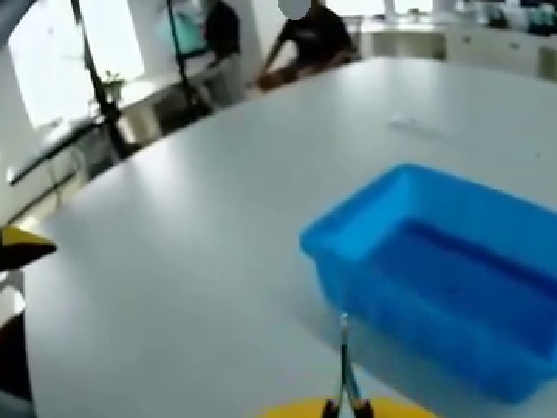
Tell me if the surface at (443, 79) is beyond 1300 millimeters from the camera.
No
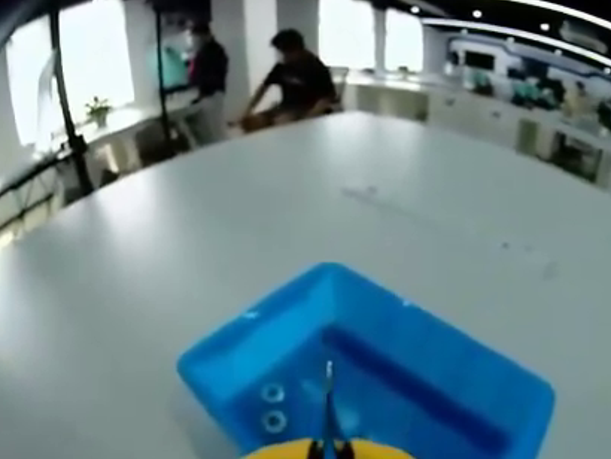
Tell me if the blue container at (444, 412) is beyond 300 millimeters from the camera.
No
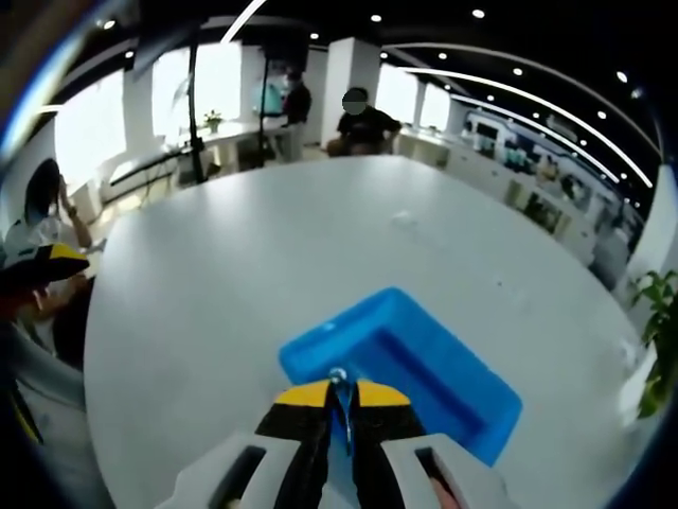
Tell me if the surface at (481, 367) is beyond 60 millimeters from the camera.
Yes
